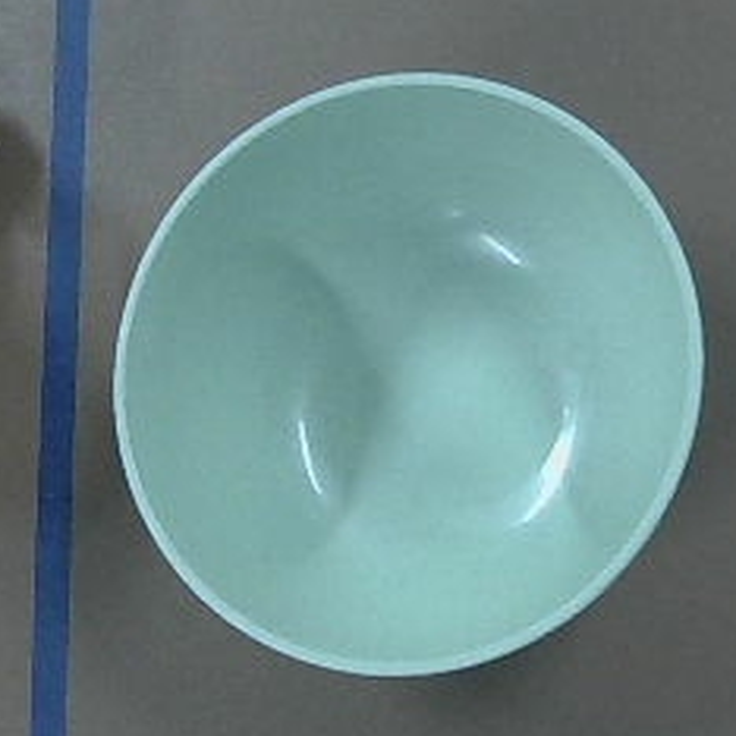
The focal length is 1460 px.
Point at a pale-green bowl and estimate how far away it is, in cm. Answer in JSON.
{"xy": [413, 341], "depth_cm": 37.6}
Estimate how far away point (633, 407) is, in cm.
34.1
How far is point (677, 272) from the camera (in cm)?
31.3
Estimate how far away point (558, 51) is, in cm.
38.7
